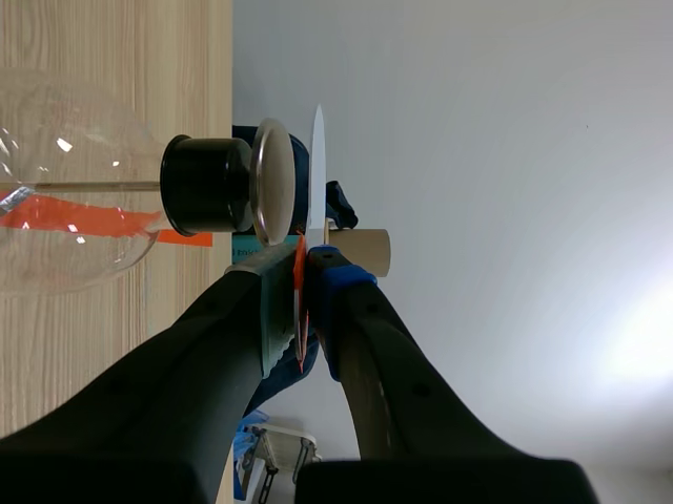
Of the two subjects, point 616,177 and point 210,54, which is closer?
point 210,54

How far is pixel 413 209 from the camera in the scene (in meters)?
1.13

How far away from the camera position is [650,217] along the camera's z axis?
109.2cm

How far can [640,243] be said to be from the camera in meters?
1.14

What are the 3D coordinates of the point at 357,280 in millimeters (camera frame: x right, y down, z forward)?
(3, 8, 103)

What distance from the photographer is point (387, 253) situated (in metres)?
0.64

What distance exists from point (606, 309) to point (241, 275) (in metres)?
1.50

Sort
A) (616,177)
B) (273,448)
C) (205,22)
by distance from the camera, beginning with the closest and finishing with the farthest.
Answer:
(205,22) → (616,177) → (273,448)

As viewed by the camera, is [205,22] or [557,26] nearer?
[205,22]

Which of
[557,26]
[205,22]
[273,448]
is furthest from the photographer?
[273,448]

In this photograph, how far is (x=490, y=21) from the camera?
86.5cm

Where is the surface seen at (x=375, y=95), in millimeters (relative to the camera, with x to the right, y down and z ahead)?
(77, -362, 959)

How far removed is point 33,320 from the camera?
8.84 inches

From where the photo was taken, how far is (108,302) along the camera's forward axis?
0.29 meters

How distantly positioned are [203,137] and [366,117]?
61.2cm

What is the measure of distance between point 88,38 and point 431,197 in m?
0.93

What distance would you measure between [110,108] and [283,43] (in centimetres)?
71.0

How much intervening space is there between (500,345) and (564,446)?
95.6 centimetres

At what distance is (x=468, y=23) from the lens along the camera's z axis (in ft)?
2.85

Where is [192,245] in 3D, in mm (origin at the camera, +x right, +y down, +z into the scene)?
(-154, -5, 421)

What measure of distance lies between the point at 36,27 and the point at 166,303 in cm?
22.3

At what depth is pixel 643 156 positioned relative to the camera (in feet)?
3.29

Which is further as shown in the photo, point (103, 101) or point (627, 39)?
point (627, 39)
